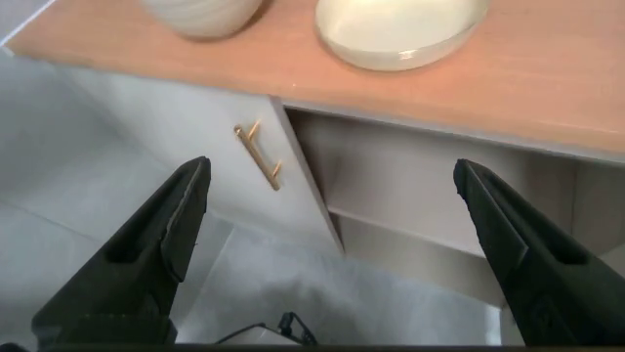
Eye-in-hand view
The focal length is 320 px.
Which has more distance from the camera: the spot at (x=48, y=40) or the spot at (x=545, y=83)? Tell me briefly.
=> The spot at (x=48, y=40) is the farther one.
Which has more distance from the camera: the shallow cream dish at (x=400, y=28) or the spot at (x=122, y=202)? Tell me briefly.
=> The spot at (x=122, y=202) is the farther one.
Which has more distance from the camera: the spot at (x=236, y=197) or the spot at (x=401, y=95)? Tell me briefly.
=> The spot at (x=236, y=197) is the farther one.
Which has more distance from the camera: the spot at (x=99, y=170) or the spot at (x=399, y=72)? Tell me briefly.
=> The spot at (x=99, y=170) is the farther one.
